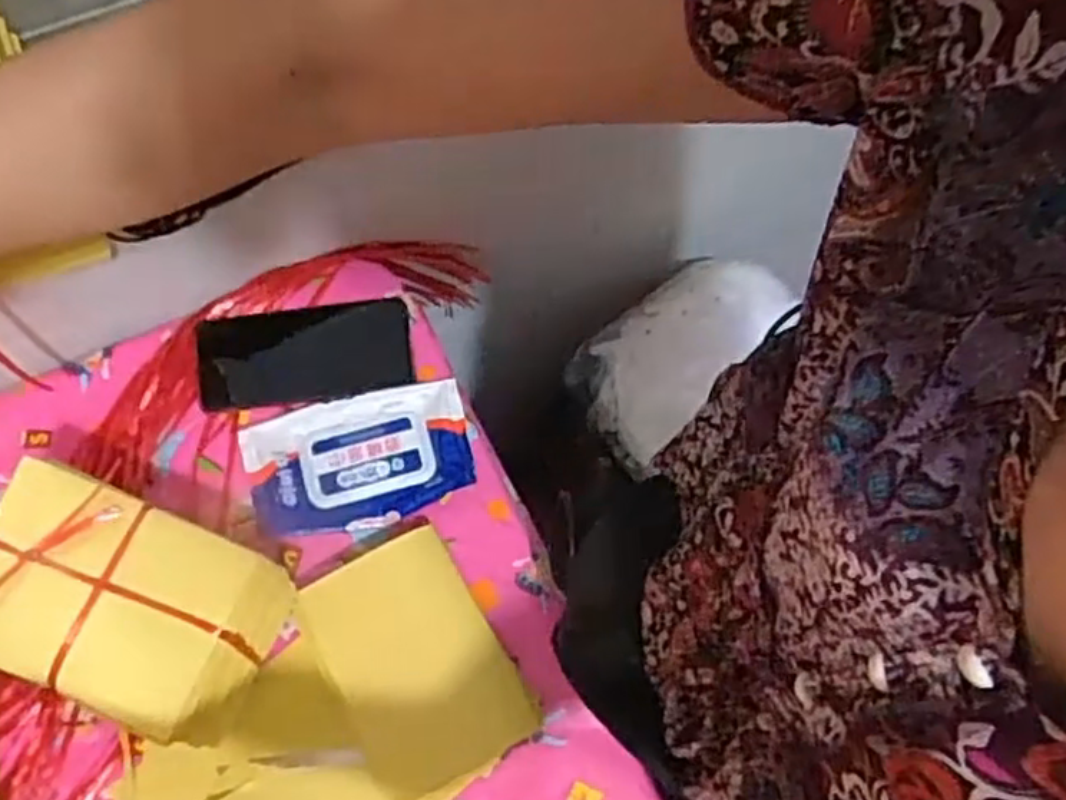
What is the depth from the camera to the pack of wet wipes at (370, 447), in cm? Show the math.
Edges: (253, 489), (475, 433)
Physical size parallel to the image plane ≈ 17.5 cm
Size in pixels = √((475 - 253)² + (489 - 433)²) = 229 px
Focal length ≈ 950 px
Depth = focal length × physical size / size in pixels = 950 × 17.5 / 229 = 72.6 cm
